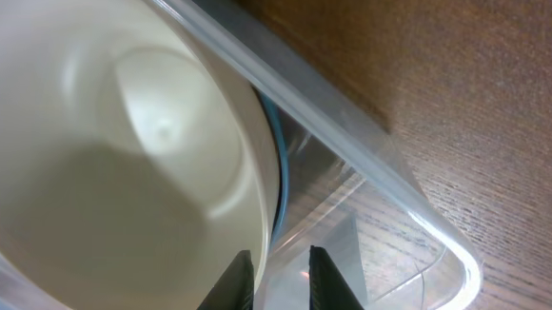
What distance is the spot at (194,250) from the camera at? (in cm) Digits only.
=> 19.6
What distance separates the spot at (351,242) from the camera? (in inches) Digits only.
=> 8.4
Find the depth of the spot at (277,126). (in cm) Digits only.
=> 18.7
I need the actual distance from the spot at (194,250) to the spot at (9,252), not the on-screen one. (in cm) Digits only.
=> 9.7
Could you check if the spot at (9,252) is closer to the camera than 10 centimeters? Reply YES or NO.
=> NO
